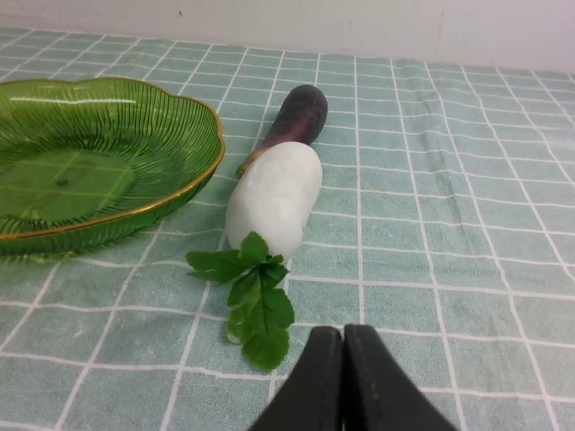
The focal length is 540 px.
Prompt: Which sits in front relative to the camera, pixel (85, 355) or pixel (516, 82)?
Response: pixel (85, 355)

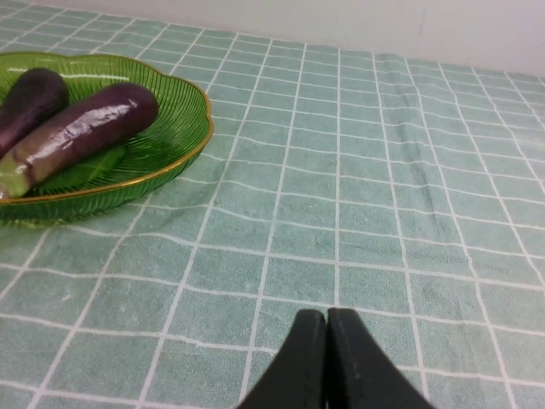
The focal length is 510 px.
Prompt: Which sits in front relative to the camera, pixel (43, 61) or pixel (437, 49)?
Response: pixel (43, 61)

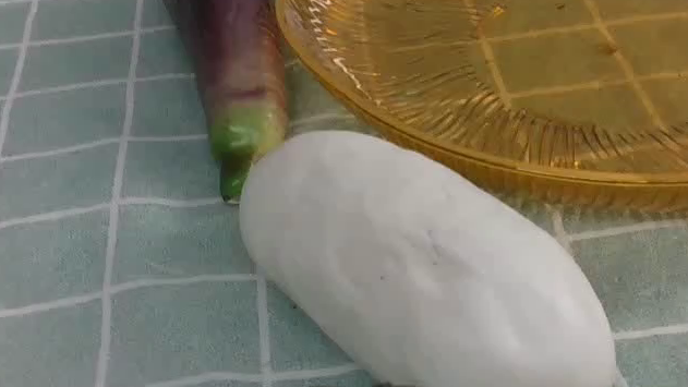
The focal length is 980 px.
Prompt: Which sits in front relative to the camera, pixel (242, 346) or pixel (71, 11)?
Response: pixel (242, 346)

